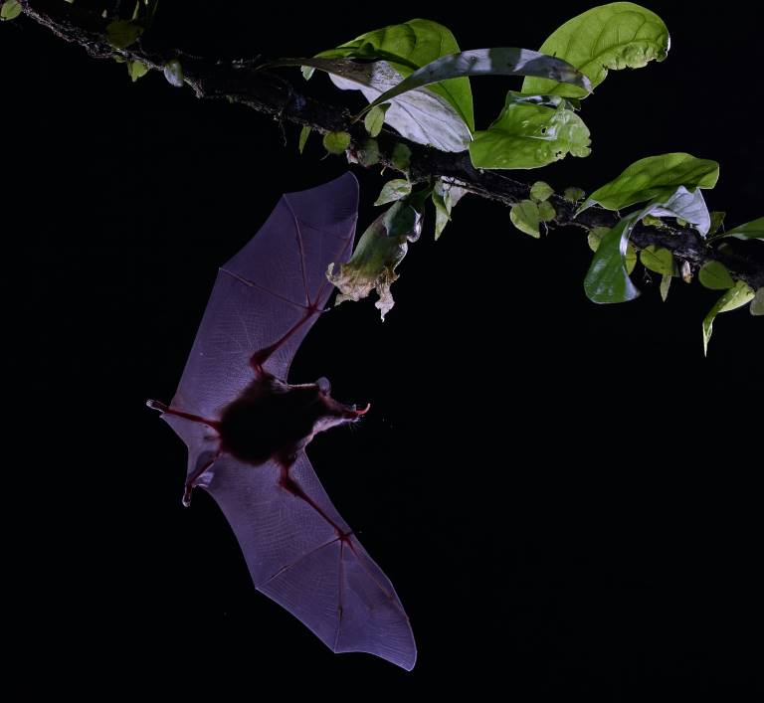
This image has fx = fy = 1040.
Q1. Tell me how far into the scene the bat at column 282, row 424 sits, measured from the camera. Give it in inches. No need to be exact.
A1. 21 inches

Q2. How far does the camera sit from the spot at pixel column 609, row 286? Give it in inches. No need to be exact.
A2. 16 inches

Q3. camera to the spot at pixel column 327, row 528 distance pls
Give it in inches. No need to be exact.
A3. 21 inches

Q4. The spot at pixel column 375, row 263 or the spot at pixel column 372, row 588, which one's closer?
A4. the spot at pixel column 375, row 263

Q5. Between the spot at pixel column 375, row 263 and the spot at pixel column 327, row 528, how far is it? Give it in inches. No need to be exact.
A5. 6 inches

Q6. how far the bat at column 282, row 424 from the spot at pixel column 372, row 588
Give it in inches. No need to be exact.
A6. 4 inches

